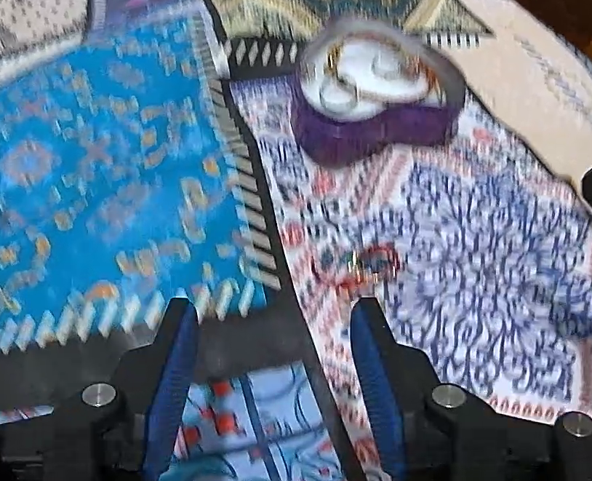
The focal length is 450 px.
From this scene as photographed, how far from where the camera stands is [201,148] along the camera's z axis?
233mm

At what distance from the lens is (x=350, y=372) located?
187mm

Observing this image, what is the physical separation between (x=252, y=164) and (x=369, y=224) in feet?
0.222

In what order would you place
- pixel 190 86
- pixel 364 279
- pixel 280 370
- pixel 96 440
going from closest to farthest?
pixel 96 440
pixel 280 370
pixel 364 279
pixel 190 86

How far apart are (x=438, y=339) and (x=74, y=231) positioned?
0.570 ft

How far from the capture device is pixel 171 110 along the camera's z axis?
25.8 cm

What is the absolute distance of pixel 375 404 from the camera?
95mm

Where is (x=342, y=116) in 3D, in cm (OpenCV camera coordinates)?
(2.4, -6.2, 21.8)

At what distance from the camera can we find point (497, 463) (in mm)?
62

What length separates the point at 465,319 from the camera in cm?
19.3

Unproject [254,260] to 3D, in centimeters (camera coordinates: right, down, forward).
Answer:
(-1.9, 0.9, 20.6)

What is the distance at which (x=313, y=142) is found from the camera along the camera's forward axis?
9.37 inches

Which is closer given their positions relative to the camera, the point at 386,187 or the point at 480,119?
the point at 386,187

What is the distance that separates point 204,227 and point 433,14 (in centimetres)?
28.8

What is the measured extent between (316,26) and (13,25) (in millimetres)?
356

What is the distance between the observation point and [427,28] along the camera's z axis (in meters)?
0.327

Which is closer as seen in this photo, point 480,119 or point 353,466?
point 353,466

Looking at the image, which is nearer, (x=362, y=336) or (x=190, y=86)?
(x=362, y=336)

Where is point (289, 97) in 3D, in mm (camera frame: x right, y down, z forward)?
(-3, -87, 266)

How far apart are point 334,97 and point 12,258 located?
7.48 inches

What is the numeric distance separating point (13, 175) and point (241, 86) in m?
0.152

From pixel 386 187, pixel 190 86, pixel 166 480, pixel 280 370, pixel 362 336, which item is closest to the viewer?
pixel 362 336

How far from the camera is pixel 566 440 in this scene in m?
0.065
